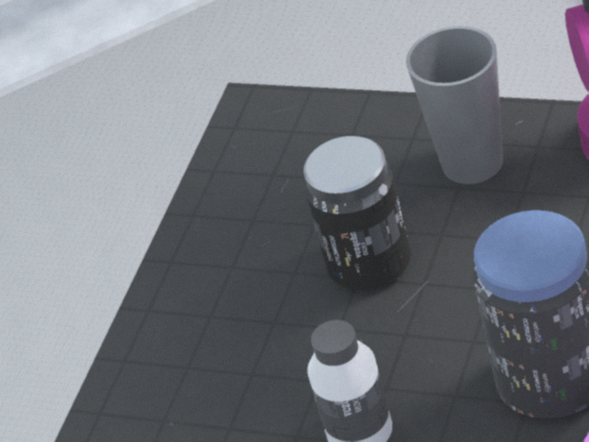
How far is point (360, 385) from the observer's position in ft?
4.689

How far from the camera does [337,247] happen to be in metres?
1.554

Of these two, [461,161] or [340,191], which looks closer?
[340,191]

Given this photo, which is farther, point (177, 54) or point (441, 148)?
point (177, 54)

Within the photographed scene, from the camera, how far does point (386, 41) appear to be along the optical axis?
9.350ft

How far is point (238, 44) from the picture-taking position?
291.1 cm

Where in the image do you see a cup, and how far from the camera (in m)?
[460,99], 1.576 m

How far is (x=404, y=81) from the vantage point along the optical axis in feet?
9.132

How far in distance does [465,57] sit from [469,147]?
0.070 metres

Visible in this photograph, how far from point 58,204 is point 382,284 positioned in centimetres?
123.1

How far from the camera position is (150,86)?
2.886 metres

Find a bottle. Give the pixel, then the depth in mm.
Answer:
(347, 386), 1427 mm

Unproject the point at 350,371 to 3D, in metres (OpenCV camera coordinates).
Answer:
(0.037, 0.101, 1.425)

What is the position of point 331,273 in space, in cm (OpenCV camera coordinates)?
(2.8, 4.0, 158.8)

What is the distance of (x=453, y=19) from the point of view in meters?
2.854

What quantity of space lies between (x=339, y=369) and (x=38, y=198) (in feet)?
4.584

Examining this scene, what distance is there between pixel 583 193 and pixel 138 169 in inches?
48.42

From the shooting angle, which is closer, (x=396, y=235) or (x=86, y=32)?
(x=396, y=235)

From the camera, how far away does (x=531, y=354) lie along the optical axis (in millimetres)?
1411
